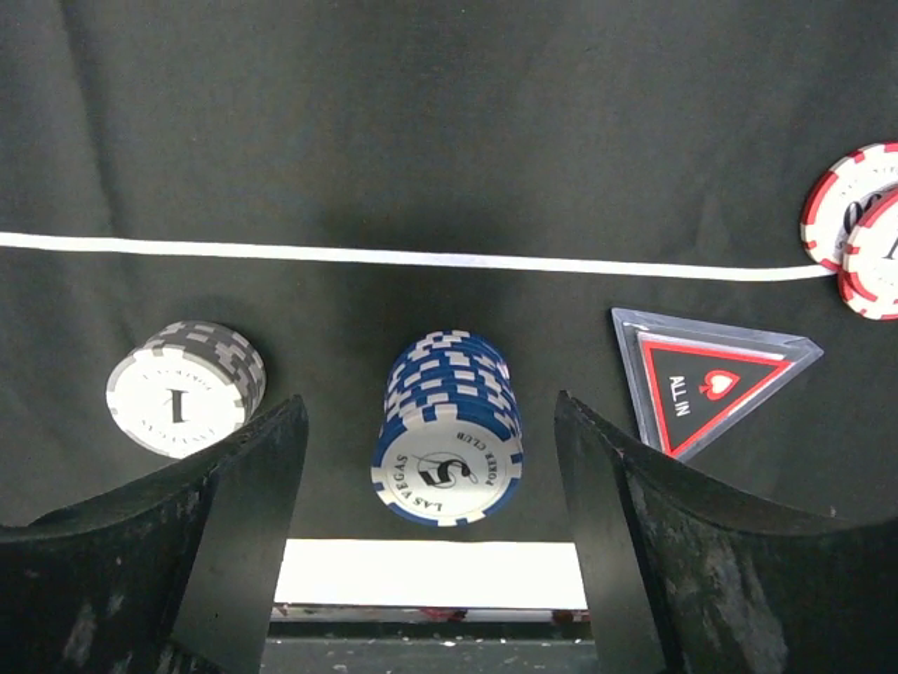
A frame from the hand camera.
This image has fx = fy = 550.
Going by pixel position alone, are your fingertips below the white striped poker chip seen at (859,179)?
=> Yes.
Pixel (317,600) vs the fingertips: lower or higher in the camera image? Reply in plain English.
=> In the camera image, pixel (317,600) appears lower than the fingertips.
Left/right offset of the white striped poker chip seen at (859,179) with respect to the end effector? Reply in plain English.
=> Probably 12.6 cm right.
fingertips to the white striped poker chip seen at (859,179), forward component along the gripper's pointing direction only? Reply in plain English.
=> Roughly 5.7 cm.
